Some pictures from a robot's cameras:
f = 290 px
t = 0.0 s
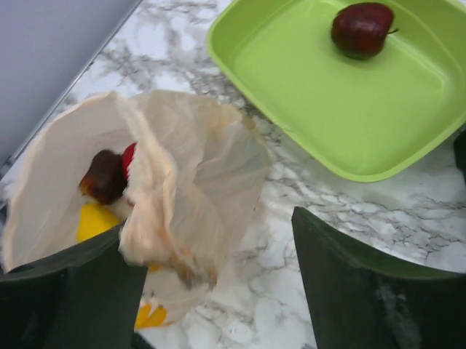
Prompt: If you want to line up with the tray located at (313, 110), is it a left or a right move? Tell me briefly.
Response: Hmm, right.

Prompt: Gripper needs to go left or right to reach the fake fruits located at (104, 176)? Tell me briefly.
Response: My answer: left.

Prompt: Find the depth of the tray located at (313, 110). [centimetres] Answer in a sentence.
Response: The depth is 45 centimetres.

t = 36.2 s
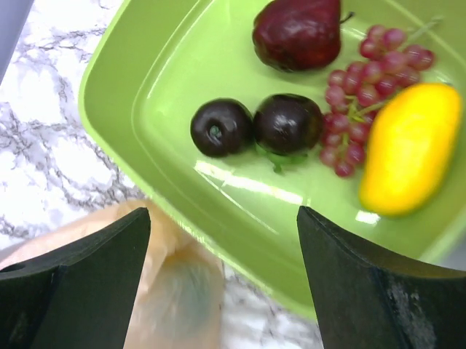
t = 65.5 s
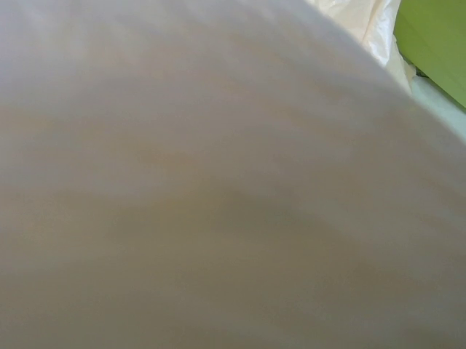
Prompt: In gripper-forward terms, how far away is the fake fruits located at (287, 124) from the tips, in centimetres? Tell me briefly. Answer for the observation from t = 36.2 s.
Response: Approximately 11 centimetres.

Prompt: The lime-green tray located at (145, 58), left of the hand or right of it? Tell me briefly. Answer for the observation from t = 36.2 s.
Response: Hmm, left.

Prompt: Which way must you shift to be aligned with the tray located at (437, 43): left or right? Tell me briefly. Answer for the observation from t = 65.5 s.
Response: Going by the photo, right.

